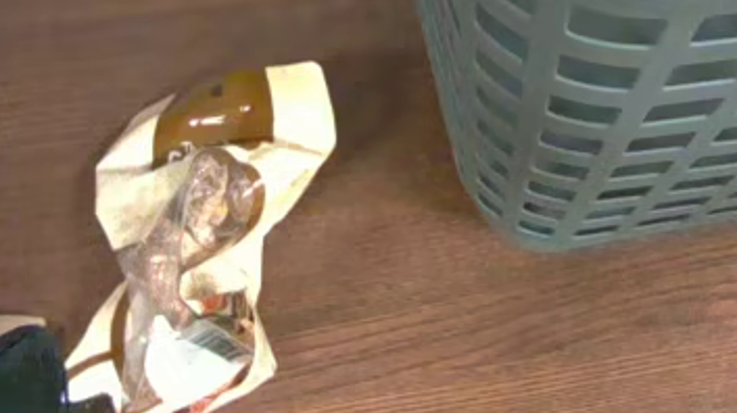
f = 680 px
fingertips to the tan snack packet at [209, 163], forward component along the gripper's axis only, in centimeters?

21.9 centimeters

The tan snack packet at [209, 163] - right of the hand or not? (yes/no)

no

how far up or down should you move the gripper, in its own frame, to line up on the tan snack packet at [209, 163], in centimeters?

9.2 centimeters down

